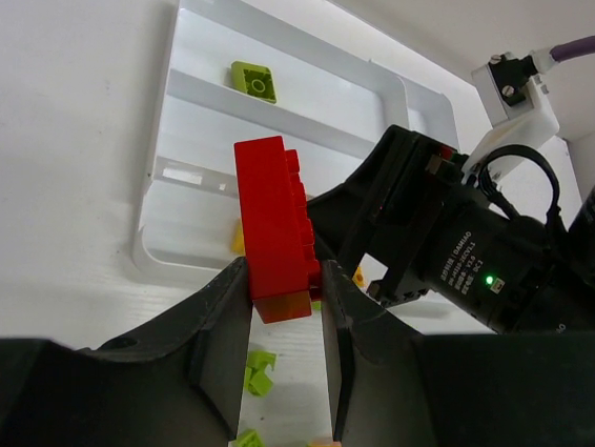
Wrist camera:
Input: the depth at pixel (69, 97)? In centimetres, please. A rough figure will do. Digits only.
Output: 31
Input: Depth estimate for pixel (109, 147), please. In centimetres, please. A rough figure will do. Digits only.
Output: 31
Input: Looking at this photo, what's the depth of pixel (139, 199)? In centimetres, please. A rough figure will do. Digits only.
Output: 31
Input: Is the gap between the camera and pixel (68, 97) smaller than 20cm?
Output: nope
Input: Compute the norm of the vector from pixel (68, 97) to pixel (109, 147). In centimetres, please. A rough figure will do. Digits only.
Output: 5
Input: Which is at less depth: pixel (120, 89) or pixel (236, 359)?
Output: pixel (236, 359)
